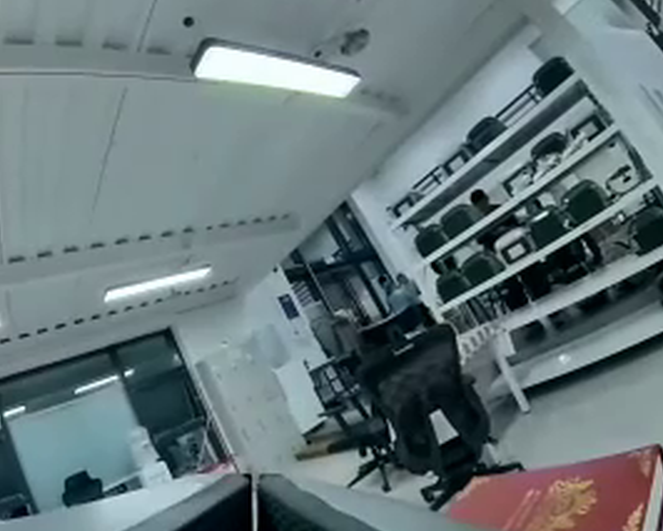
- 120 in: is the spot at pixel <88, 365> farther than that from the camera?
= Yes.
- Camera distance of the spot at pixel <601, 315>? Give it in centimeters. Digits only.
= 319.2
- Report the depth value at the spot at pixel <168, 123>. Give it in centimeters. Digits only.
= 231.2
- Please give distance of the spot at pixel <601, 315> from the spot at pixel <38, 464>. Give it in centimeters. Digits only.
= 597.7
